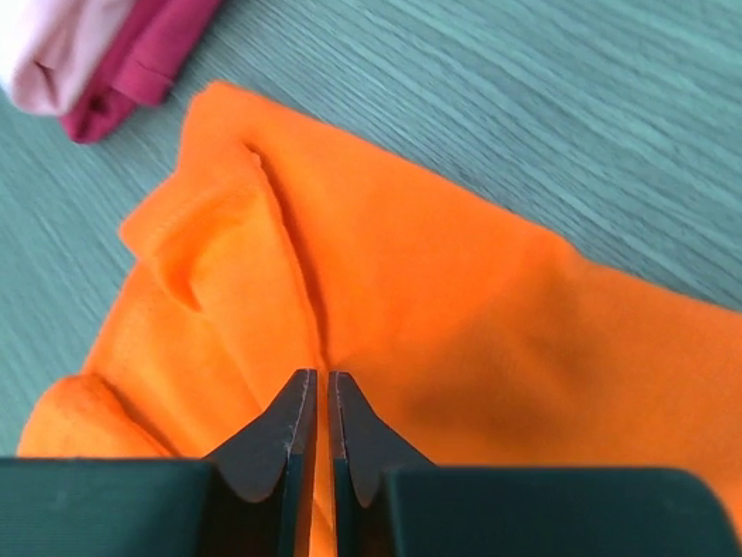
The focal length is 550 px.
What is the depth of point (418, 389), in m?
0.159
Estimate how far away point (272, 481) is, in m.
0.075
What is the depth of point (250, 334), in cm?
17.6
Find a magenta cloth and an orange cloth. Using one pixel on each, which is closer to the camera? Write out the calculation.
Magenta cloth: at (165, 24), depth ≈ 20.7 cm
Orange cloth: at (294, 247), depth ≈ 17.7 cm
Comparison: 17.7 < 20.7
Answer: orange cloth
